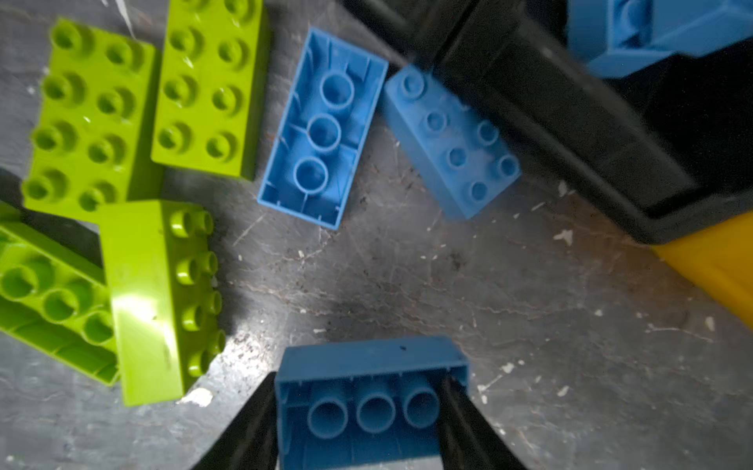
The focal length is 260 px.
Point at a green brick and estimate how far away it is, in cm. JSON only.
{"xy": [160, 263], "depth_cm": 8.8}
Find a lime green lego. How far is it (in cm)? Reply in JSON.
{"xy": [92, 167], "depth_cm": 9.4}
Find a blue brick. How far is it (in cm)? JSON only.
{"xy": [338, 82], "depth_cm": 10.3}
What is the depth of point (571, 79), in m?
0.091
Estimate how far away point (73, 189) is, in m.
0.093
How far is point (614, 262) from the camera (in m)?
0.146
